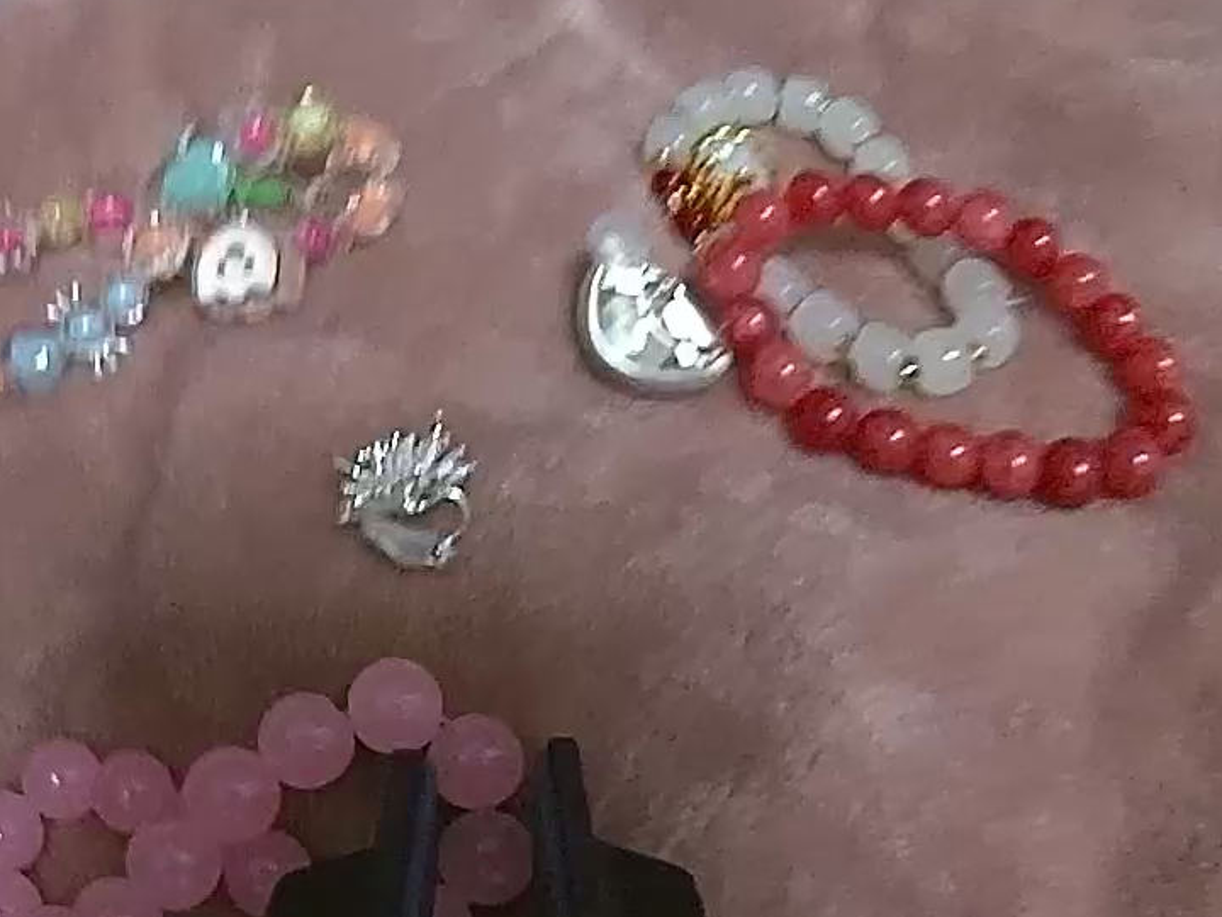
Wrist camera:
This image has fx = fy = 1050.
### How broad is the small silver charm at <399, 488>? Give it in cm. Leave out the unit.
1.8

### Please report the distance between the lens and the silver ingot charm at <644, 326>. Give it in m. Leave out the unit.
0.153

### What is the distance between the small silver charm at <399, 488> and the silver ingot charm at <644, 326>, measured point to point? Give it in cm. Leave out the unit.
4.4

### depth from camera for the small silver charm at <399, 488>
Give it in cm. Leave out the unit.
14.3

